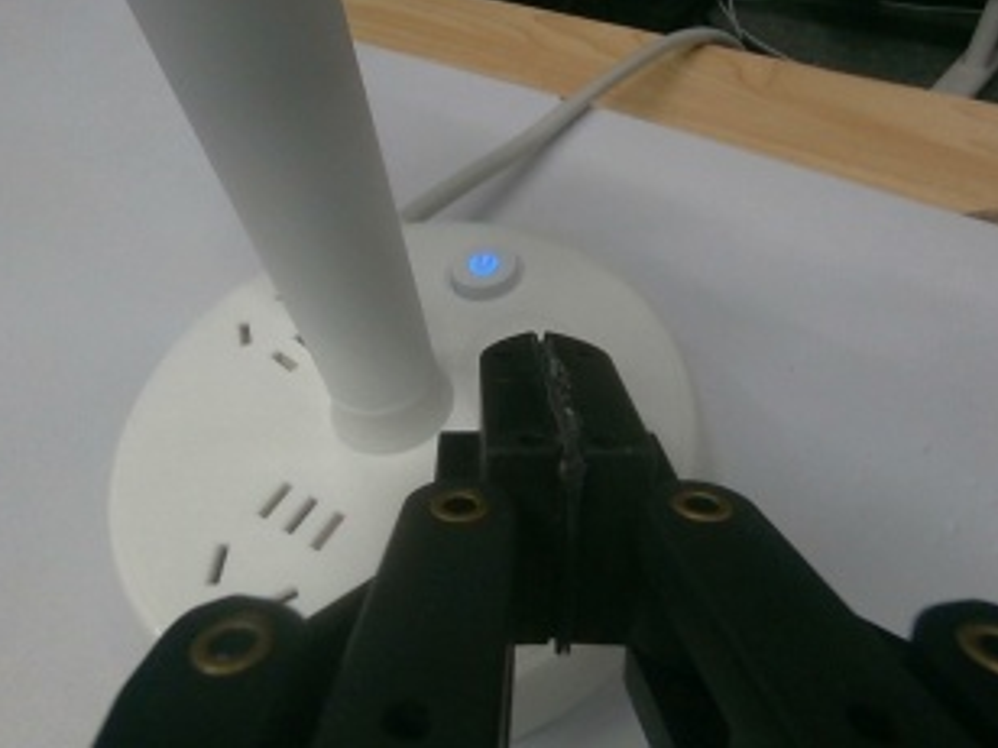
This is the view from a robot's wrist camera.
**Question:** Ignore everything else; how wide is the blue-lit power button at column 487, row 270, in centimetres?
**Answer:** 1.5

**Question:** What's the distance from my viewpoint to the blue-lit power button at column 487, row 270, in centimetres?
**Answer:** 15.9

